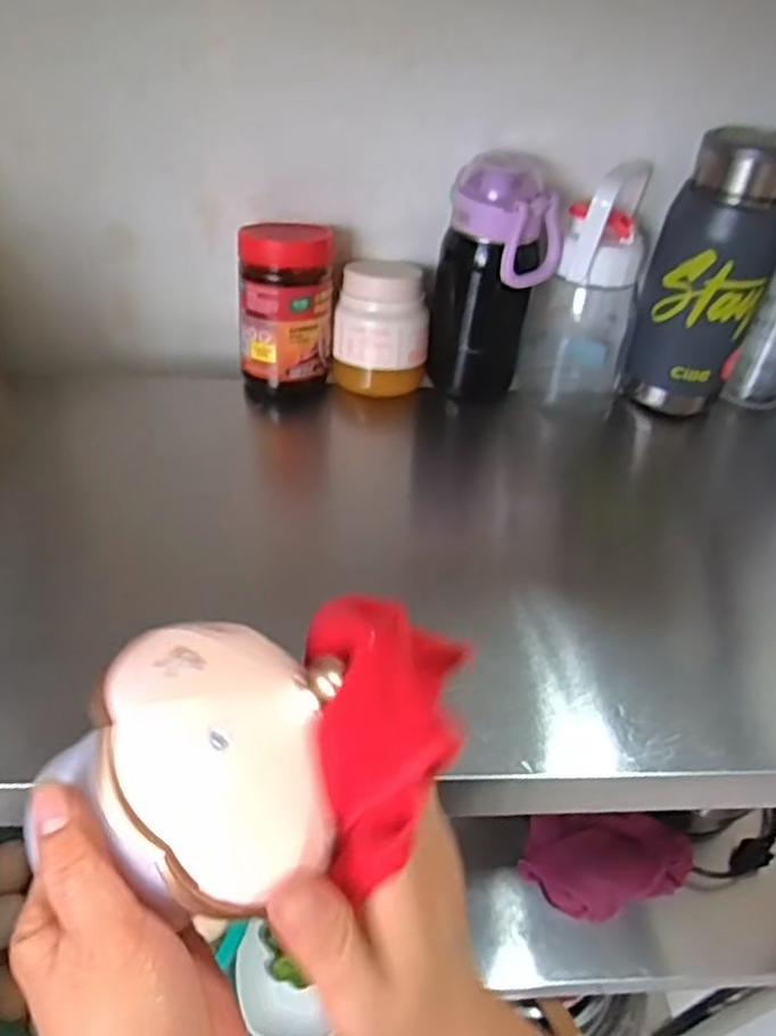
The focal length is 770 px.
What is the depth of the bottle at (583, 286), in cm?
64.6
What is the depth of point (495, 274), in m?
0.59
